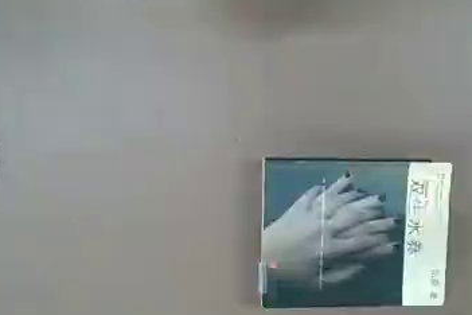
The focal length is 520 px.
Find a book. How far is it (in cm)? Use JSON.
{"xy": [355, 230], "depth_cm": 58.0}
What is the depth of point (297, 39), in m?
0.562
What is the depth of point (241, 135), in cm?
58.0
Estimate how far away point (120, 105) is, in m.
0.569
